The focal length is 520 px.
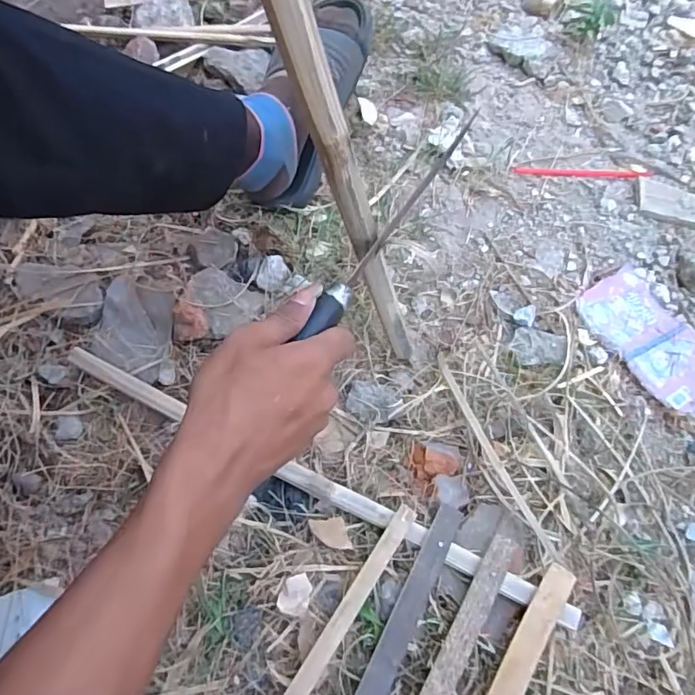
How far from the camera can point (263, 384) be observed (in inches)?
11.35

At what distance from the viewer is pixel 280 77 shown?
1.728 ft

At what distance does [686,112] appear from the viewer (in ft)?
2.437

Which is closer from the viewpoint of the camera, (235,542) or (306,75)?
(306,75)

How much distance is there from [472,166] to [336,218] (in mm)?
201

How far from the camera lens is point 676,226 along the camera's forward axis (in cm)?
66.8

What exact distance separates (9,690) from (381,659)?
0.263 m

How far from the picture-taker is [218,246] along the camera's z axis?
57.1 cm

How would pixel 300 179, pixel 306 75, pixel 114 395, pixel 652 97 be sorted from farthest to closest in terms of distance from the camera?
pixel 652 97 → pixel 300 179 → pixel 114 395 → pixel 306 75

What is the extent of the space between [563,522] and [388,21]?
73.3cm

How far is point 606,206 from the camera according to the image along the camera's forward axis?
0.674 meters

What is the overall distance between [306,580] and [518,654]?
16.7cm

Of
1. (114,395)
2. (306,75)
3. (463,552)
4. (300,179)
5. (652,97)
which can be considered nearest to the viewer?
(306,75)

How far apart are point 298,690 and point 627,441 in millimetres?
383

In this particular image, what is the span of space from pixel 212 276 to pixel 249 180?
0.361ft

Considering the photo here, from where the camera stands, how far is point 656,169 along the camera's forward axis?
0.708 m

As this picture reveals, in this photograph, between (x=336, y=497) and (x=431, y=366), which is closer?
(x=336, y=497)

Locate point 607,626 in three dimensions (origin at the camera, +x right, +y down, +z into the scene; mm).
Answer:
(215, 231, 455)

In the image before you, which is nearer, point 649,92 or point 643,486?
point 643,486

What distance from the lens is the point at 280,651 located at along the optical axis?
41.6 cm

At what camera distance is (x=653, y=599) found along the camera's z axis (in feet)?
1.540

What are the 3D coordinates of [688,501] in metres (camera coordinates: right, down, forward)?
(0.325, 0.146, 0.521)

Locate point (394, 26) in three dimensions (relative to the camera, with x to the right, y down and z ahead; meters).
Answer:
(0.071, -0.493, 0.770)
